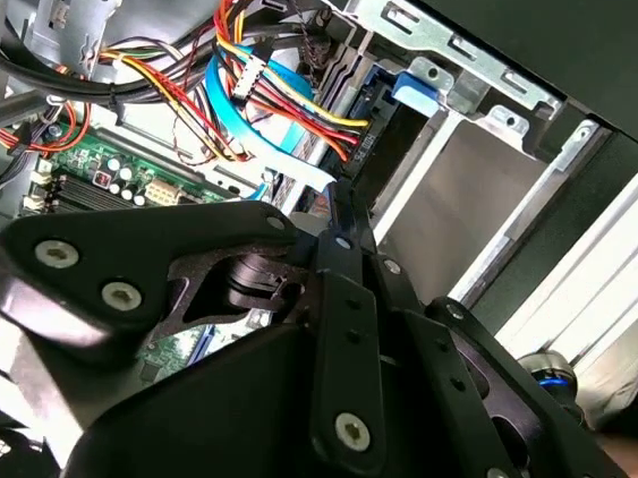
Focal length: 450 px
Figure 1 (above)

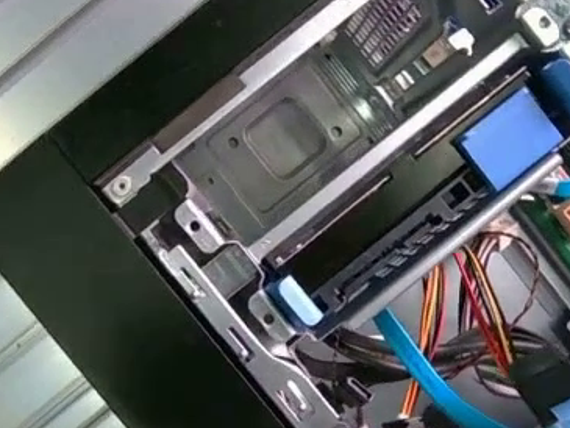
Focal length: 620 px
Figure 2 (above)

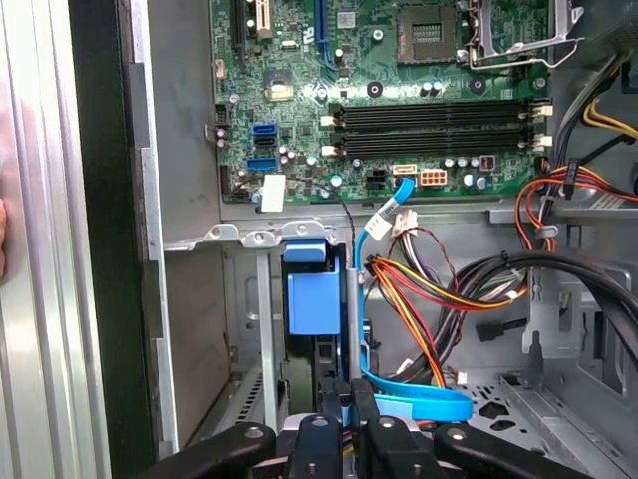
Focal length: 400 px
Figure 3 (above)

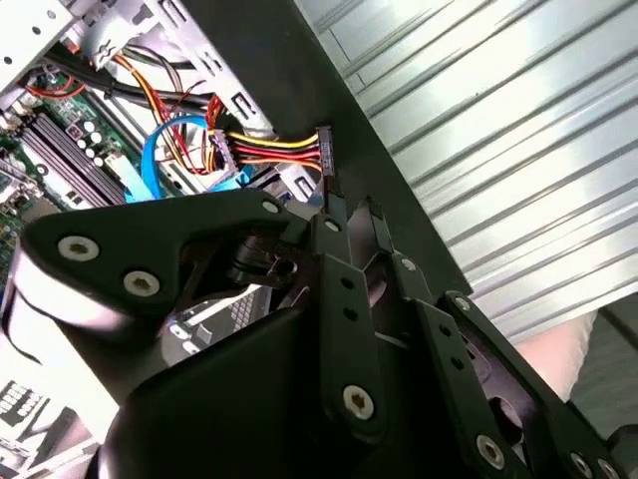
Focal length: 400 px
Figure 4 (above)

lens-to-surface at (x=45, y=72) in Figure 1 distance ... 23 centimetres
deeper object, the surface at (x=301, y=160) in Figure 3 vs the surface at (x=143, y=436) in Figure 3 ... the surface at (x=301, y=160) in Figure 3
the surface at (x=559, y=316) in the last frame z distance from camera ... 45 centimetres
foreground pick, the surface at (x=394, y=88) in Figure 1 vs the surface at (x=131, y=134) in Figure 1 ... the surface at (x=394, y=88) in Figure 1
